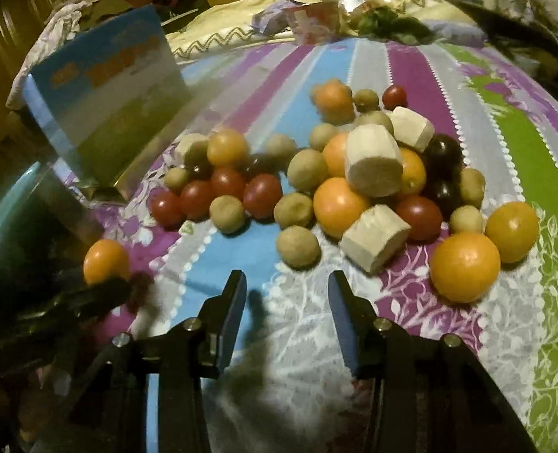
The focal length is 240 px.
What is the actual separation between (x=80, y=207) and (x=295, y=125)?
239 mm

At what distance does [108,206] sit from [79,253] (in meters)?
0.065

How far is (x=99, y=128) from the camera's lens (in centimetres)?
18.1

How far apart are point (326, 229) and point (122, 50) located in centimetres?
27.5

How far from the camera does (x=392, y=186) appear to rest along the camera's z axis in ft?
0.386

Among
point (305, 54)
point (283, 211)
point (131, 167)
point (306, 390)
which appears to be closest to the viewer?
point (306, 390)

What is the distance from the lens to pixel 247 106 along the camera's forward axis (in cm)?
28.2

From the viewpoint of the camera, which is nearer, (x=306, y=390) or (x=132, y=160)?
(x=306, y=390)

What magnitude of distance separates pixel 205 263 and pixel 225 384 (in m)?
0.082

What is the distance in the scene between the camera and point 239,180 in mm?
177

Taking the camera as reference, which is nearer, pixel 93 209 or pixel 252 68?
pixel 93 209

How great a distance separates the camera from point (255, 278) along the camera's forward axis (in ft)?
0.471

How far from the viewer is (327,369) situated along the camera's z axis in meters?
0.101

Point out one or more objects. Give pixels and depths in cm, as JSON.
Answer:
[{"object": "small carton", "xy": [310, 20], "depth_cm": 36.0}]

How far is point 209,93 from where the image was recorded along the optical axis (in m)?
0.308

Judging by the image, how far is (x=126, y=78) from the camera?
0.188 meters

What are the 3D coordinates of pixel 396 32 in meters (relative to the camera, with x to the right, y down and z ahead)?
(0.240, -0.398, 0.334)

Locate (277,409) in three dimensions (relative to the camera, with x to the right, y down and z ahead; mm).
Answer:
(-1, 89, 93)
